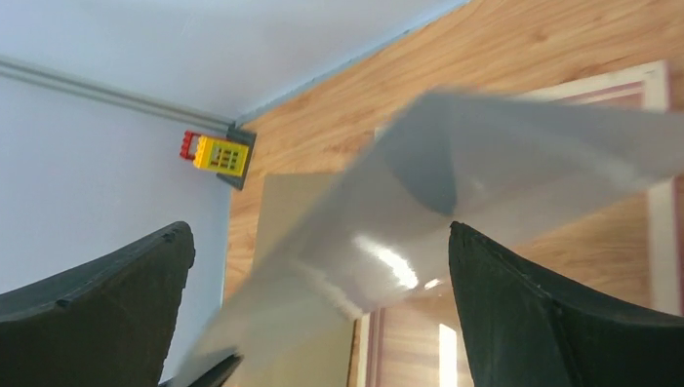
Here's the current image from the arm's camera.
### Between the spot at (666, 63) and the spot at (301, 292), which is further from where the shot was taken?
The spot at (666, 63).

### Is the spot at (448, 12) out past 0.3 m from the camera?
Yes.

### What is the range offset of the spot at (338, 51) behind the spot at (562, 90)? No need to be exact.
0.27 m.

### Which has the lower depth value, the spot at (566, 300) or the spot at (152, 228)?
The spot at (566, 300).

### Estimate the real-world distance between the spot at (666, 63) and the spot at (152, 228). No need to be exact.
0.90 m.

